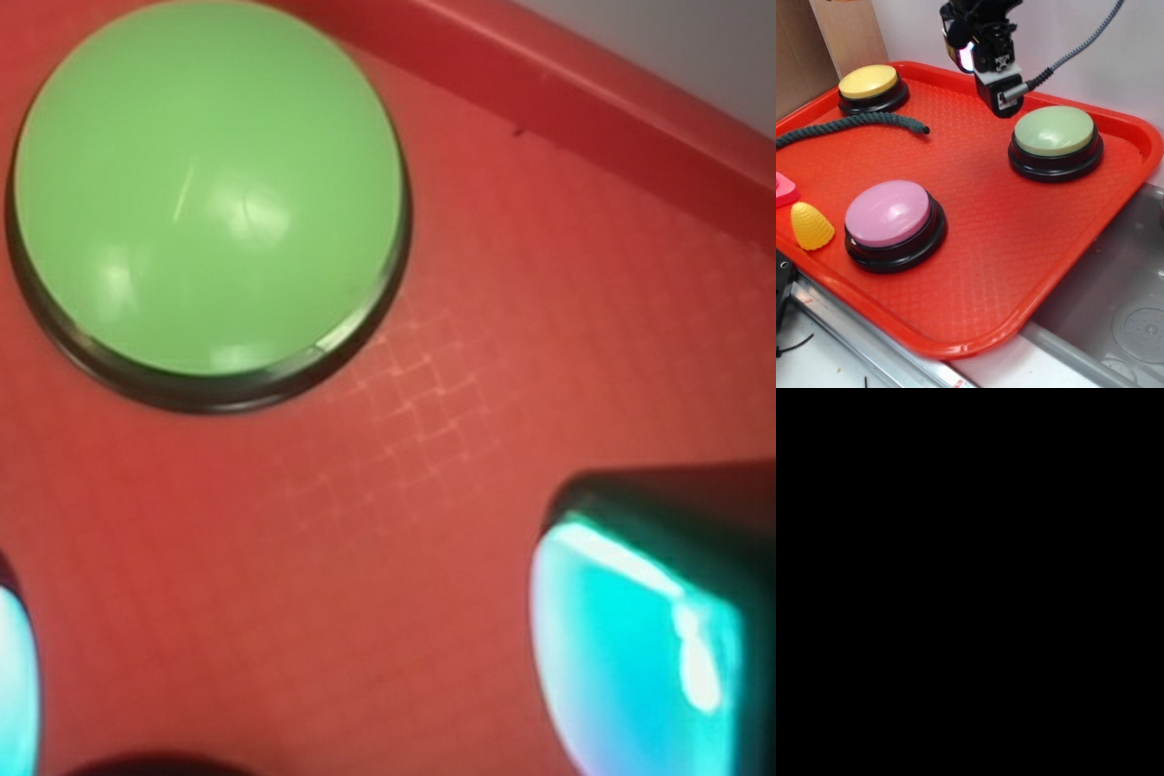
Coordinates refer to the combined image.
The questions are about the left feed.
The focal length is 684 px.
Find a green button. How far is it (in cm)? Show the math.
Location: (207, 193)
Opposite edges: (9, 204), (407, 204)
Size in pixels = 407 - 9 = 398 px
Physical size ≈ 7.1 cm
Depth = focal length * physical size / size in pixels = 684 * 7.1 / 398 = 12.2 cm
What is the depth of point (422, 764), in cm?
15.4
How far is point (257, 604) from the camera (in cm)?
15.2
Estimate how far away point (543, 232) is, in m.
0.161
